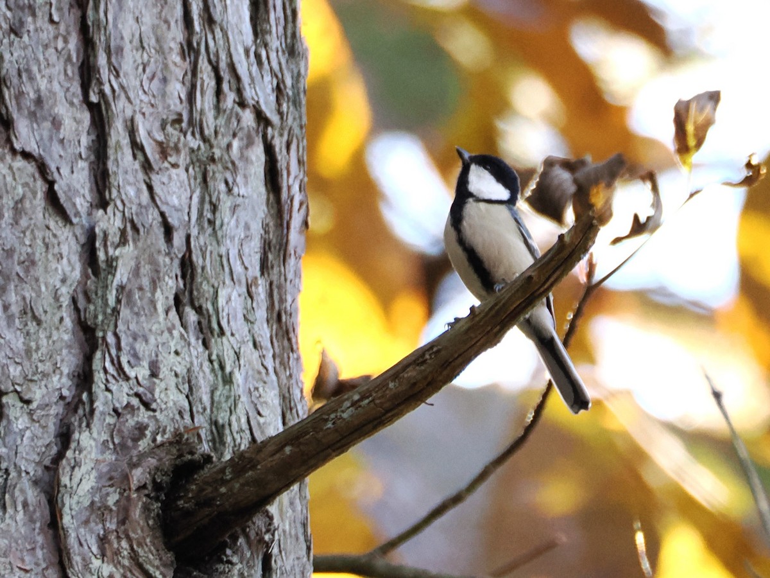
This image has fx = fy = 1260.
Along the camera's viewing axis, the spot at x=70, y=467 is 616 millimeters out.
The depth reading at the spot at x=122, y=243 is 653 millimeters.
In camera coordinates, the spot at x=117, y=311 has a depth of 643 millimeters.
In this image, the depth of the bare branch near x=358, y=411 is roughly 605 millimeters.
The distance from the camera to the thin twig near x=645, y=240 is 622 millimeters.
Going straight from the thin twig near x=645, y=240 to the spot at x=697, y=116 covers 70 millimeters.
